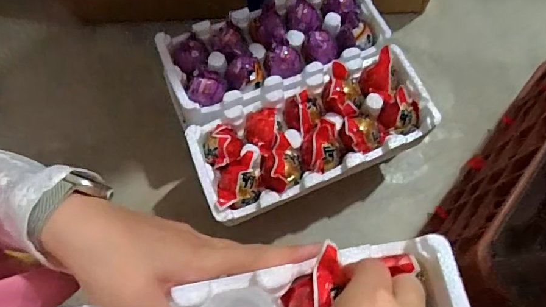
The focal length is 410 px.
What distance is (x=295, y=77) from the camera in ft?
1.714

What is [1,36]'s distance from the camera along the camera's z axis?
2.285 ft

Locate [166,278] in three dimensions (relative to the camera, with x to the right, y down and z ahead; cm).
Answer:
(-6.8, 8.0, 26.9)

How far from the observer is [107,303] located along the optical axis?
256 millimetres

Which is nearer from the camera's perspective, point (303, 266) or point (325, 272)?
point (325, 272)

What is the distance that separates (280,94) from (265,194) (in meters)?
0.125

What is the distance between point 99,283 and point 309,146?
0.284m

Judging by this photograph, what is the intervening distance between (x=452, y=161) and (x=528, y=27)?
30.1 centimetres

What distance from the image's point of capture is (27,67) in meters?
0.716

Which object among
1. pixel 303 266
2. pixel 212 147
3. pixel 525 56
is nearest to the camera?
pixel 303 266

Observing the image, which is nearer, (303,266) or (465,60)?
(303,266)

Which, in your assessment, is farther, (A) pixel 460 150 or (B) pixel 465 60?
(B) pixel 465 60

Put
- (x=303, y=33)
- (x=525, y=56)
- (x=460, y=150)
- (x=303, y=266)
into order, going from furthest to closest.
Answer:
(x=525, y=56), (x=460, y=150), (x=303, y=33), (x=303, y=266)

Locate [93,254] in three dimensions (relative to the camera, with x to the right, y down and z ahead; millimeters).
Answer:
(-111, 62, 259)

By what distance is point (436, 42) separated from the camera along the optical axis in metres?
0.704

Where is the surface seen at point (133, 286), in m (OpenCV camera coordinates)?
(-0.086, 0.082, 0.260)

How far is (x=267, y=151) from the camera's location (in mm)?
495

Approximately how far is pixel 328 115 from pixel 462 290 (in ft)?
0.928

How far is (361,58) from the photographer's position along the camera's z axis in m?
0.530

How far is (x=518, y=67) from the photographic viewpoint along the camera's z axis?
699mm

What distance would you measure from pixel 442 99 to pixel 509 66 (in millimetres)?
139

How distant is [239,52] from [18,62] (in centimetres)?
44.3

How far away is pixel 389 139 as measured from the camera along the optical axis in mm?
486
